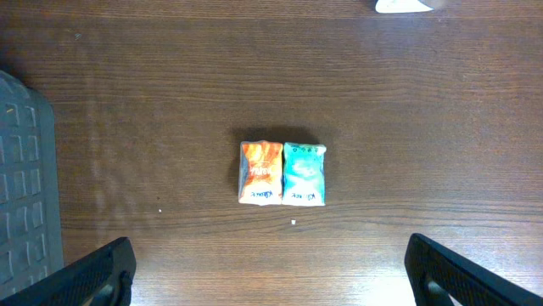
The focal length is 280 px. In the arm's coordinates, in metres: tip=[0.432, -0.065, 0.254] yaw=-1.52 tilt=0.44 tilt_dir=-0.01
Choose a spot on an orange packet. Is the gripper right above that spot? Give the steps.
Orange packet: at (260, 162)
Going straight down, the gripper lands at: (265, 178)
Gap right in the image ≈ -0.006 m
Gap up in the image ≈ 0.018 m
Image right, in the arm's axes = (cos(yaw), sin(yaw)) = (cos(-1.52), sin(-1.52)) = (0.051, -0.999)
Image up, in the arm's axes = (-sin(yaw), cos(yaw)) = (0.999, 0.051)
Move = gap right * image right + gap up * image up = -0.006 * (0.051, -0.999) + 0.018 * (0.999, 0.051) = (0.018, 0.007) m
Goal = tip + move = (0.432, -0.065) + (0.018, 0.007) = (0.450, -0.058) m
Distance to move = sqrt(0.018^2 + 0.007^2) = 0.019 m
Lined up (within 0.02 m)? 0.019 < 0.02, so yes
